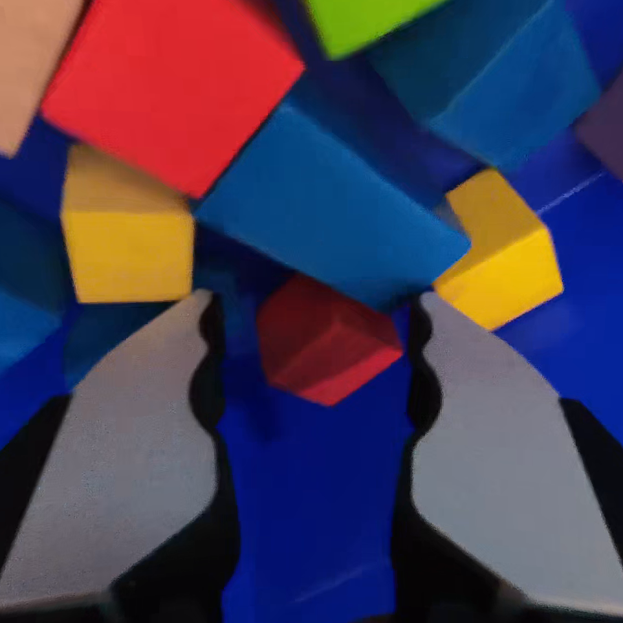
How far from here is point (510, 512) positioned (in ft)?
0.229

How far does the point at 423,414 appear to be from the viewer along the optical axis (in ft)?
0.325

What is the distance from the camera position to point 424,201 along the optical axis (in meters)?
0.113

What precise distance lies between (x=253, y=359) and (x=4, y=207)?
94 mm

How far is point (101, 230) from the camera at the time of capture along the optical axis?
101mm

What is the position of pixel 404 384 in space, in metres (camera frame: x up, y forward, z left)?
(-0.024, 0.168, -0.031)

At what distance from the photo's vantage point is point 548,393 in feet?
0.301

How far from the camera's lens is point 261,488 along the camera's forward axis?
0.184 m

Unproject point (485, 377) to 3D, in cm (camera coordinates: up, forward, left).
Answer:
(-1.2, 9.5, -3.2)

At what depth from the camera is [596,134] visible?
131 mm

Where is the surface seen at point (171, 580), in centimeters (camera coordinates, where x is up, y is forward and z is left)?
(-3.5, 6.5, 1.8)

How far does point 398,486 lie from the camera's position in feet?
0.244

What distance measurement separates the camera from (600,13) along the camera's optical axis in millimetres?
119
